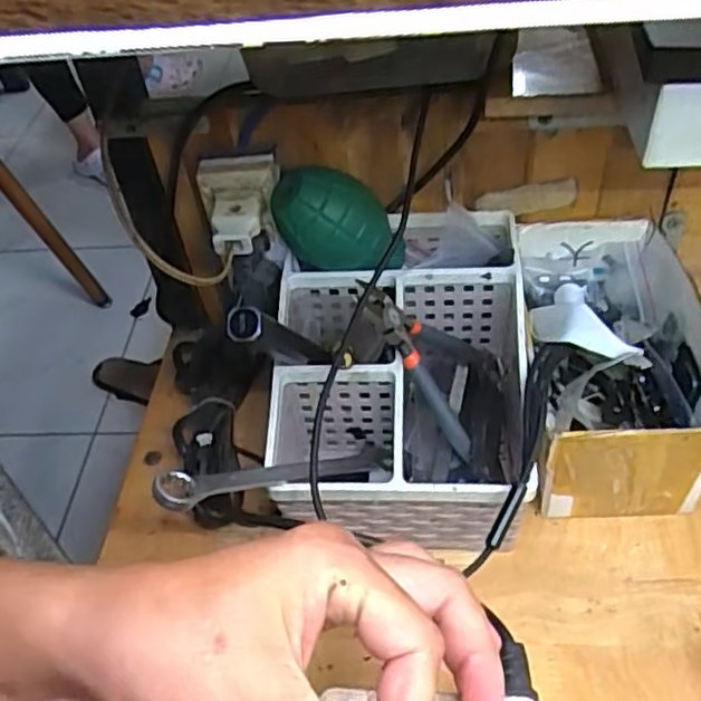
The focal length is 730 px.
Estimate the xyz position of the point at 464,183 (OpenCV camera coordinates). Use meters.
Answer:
(0.075, -0.110, 0.484)

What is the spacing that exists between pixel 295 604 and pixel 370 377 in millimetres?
217

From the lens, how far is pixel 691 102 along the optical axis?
311 millimetres

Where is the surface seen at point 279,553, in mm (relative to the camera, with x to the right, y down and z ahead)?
(-23, 66, 238)

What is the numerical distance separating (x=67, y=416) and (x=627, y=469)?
1320 mm

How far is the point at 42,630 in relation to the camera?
232mm

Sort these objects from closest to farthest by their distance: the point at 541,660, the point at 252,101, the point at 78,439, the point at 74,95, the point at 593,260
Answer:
the point at 541,660
the point at 252,101
the point at 593,260
the point at 78,439
the point at 74,95

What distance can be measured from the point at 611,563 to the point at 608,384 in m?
0.106

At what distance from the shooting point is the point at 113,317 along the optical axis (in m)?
1.655

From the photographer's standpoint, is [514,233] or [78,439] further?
[78,439]

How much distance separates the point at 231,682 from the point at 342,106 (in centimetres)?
32.4

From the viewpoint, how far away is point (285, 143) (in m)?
0.459

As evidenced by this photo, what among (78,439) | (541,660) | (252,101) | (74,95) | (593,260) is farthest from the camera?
(74,95)

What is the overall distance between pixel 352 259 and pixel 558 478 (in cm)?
17.9

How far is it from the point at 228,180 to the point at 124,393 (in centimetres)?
111.4

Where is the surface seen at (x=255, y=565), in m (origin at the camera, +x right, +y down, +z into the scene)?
(-0.031, 0.069, 0.236)

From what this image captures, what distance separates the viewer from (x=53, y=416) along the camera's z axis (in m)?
1.514

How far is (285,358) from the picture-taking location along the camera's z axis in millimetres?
427

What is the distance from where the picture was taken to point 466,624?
10.07 inches

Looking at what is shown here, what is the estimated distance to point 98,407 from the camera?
1.501m

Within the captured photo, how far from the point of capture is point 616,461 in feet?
1.322

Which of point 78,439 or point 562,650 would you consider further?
point 78,439
